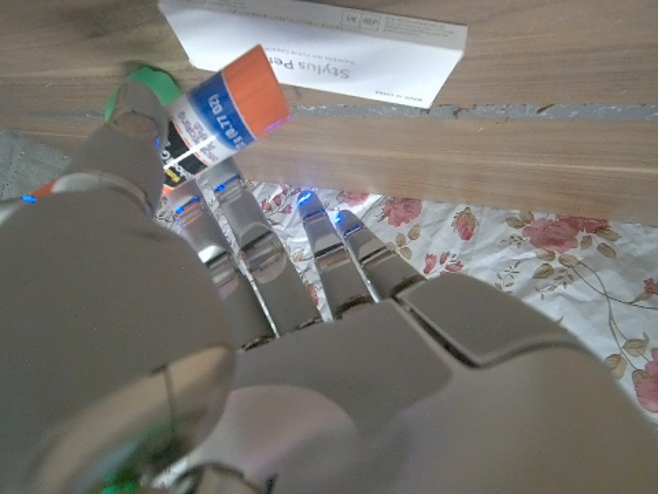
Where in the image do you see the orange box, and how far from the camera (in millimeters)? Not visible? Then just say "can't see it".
can't see it

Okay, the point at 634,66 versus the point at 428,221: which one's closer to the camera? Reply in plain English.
The point at 634,66 is nearer the lens.

